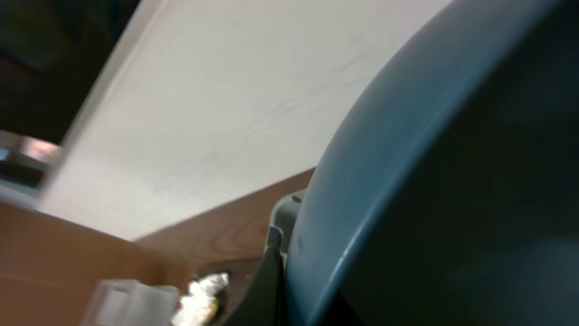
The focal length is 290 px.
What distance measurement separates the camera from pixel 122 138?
592mm

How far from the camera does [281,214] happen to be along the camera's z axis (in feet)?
1.411

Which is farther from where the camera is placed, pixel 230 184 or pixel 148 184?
pixel 148 184

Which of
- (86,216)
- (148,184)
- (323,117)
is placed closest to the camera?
(323,117)

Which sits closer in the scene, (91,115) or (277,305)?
(277,305)

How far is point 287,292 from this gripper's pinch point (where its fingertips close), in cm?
2.8

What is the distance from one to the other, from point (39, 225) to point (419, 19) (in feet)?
4.446

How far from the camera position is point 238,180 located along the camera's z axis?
656 millimetres

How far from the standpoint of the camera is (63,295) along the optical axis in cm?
105.1

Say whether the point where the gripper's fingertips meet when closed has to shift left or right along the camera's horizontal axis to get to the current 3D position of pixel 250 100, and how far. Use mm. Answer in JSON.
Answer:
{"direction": "left", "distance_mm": 56}

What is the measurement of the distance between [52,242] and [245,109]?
3.546ft

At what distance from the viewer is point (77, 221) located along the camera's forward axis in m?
1.114

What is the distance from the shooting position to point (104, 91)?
1.622 feet

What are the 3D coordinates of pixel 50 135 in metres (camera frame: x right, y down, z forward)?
(-0.737, -0.082, 0.905)

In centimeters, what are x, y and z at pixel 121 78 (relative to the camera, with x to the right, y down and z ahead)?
(-26.0, -13.1, 45.8)

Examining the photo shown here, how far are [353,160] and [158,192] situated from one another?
2.603 feet

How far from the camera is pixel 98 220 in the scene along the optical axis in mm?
1060

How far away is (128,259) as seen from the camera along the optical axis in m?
1.151

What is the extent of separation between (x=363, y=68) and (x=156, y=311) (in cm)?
75.8

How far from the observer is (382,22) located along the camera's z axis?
32.0 cm

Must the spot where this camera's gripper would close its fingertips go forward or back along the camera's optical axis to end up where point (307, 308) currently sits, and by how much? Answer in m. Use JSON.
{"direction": "back", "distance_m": 0.036}

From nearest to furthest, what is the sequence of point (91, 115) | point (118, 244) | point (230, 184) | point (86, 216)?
1. point (91, 115)
2. point (230, 184)
3. point (86, 216)
4. point (118, 244)

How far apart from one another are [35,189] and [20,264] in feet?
0.859

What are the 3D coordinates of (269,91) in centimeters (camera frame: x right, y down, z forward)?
(-2.6, -10.3, 42.7)

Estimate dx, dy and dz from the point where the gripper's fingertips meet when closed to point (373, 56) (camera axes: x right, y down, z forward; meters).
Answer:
(0.106, -0.163, 0.262)

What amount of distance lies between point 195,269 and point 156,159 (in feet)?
0.935

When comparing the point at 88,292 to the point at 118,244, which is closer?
the point at 88,292
